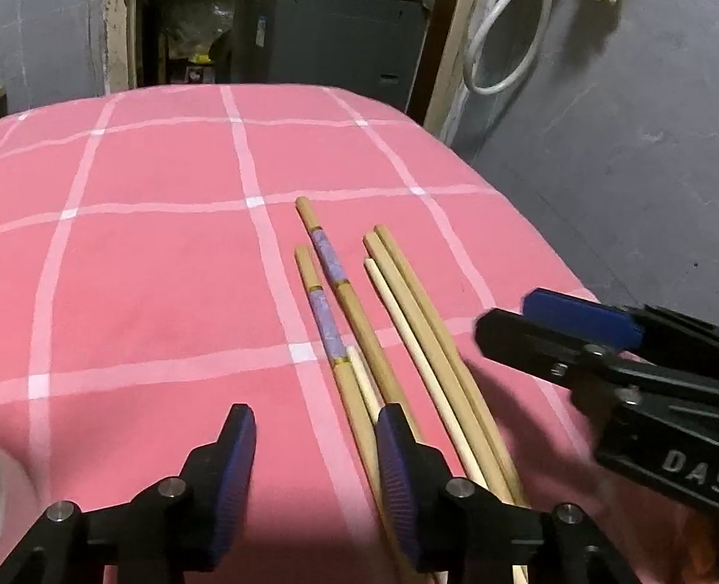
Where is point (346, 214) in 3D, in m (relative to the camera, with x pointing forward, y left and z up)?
(0.217, 0.007, 0.044)

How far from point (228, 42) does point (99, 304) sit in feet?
5.061

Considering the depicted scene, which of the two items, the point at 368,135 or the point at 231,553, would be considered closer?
the point at 231,553

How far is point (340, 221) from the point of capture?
0.211m

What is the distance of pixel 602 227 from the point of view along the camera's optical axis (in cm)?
64.1

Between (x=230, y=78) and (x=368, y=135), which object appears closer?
(x=368, y=135)

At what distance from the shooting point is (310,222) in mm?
198

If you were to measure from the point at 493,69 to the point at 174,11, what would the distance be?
4.876 ft

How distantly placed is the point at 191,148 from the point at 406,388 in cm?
20.4

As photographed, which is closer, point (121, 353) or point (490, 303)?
point (121, 353)

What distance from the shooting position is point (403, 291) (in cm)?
17.9

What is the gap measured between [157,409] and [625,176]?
30.72 inches

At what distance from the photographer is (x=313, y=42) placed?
917 millimetres

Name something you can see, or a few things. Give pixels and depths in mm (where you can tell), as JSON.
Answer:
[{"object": "table", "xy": [161, 284], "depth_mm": 150}, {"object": "wall", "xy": [652, 104]}, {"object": "chopsticks", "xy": [409, 327], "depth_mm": 167}]

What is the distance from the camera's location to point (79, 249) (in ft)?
0.484

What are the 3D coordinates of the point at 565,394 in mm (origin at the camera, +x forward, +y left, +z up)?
(165, -104, -48)

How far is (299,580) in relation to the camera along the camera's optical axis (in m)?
0.090

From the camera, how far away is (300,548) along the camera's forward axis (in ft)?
0.318
